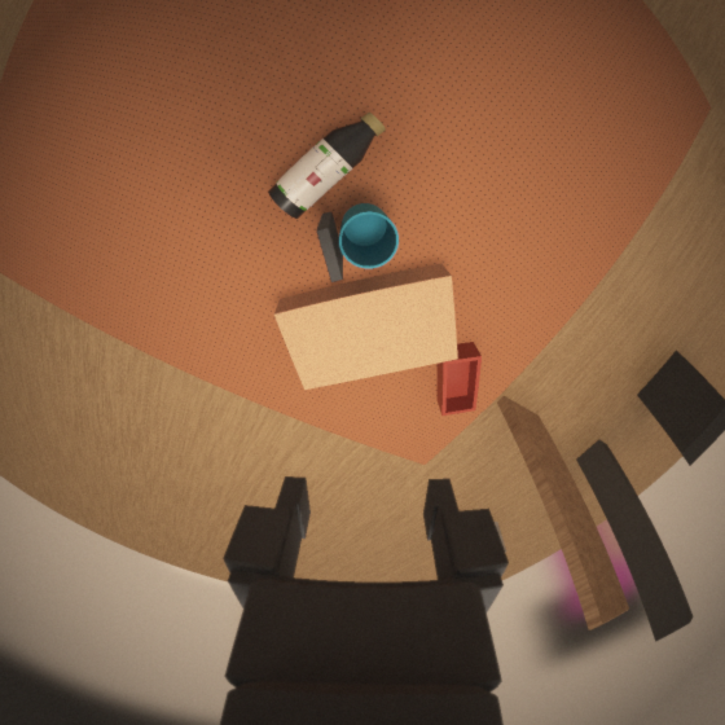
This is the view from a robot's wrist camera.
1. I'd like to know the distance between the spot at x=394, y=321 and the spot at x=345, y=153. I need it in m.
0.229
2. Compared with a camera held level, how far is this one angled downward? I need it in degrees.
54
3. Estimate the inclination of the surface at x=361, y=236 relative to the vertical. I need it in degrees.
90
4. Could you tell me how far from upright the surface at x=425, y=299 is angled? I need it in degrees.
90
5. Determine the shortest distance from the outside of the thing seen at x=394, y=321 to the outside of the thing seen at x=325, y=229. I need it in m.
0.044
